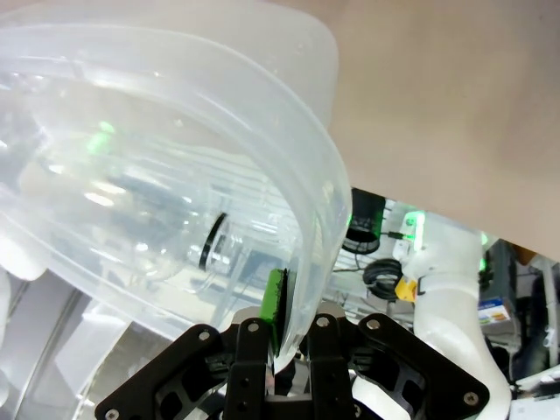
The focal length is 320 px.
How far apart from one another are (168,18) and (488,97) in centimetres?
32.7

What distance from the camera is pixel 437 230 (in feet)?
1.65

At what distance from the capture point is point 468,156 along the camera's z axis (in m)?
0.30

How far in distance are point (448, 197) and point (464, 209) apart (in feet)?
0.10

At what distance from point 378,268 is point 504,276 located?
1.06 meters

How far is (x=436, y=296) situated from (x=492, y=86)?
319mm

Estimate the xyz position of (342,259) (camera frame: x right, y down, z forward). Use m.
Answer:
(0.157, 0.106, 0.789)

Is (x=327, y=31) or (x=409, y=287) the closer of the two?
(x=327, y=31)

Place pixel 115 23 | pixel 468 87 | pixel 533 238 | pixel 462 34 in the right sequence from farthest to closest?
pixel 533 238
pixel 115 23
pixel 468 87
pixel 462 34

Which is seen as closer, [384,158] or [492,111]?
[492,111]

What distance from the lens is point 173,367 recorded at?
0.09 m

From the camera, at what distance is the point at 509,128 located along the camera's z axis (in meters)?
0.25

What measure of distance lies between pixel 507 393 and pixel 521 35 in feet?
1.48

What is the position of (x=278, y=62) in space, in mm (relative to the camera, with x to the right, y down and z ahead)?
(-1, -145, 274)

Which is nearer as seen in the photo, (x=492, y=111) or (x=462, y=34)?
(x=462, y=34)

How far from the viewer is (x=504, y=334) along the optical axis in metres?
1.94

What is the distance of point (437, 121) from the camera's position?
0.918ft

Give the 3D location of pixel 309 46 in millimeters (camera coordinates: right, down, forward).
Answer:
(26, -155, 260)

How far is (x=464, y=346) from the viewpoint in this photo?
1.240 ft

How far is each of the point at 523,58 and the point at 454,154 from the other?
0.436ft

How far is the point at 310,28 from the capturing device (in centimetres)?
24.9

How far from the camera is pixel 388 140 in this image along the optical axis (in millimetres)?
319

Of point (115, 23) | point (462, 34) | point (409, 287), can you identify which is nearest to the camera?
point (462, 34)
